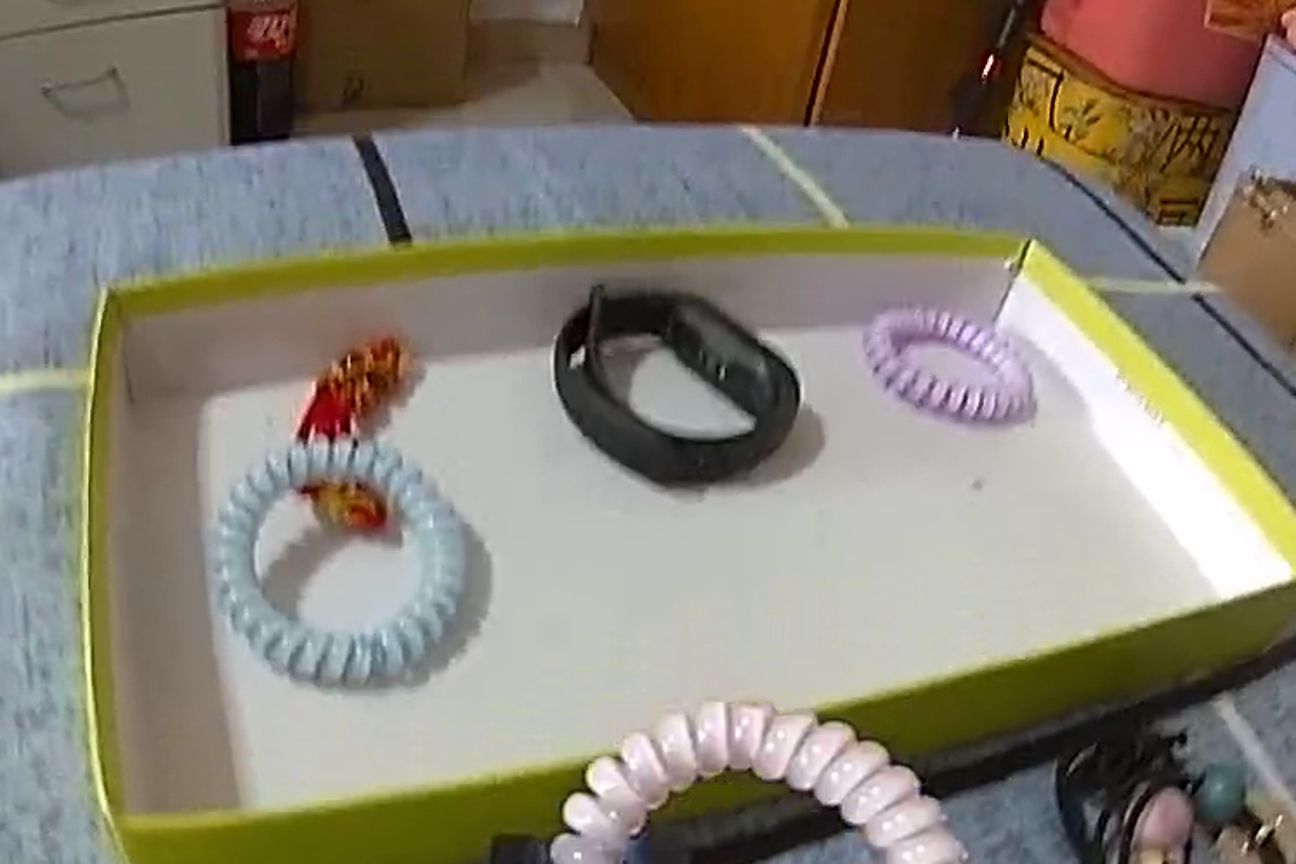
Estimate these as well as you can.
**Moving sideways, through which edge could the light blue coil at pixel (339, 660) leave the frame only after the longer trip: left or right?**
right

**If something is placed just right of the purple coil at pixel (994, 394) in the picture, is it on the side of the purple coil at pixel (994, 394) that faces the light blue coil at pixel (339, 660)?**
no

**Which side edge, left or right, could the shallow lime-green box at pixel (927, 582) reach with the shorter sideways trip?**
right

**Which side of the image centre has room free of the purple coil at pixel (994, 394), right or left?**
left

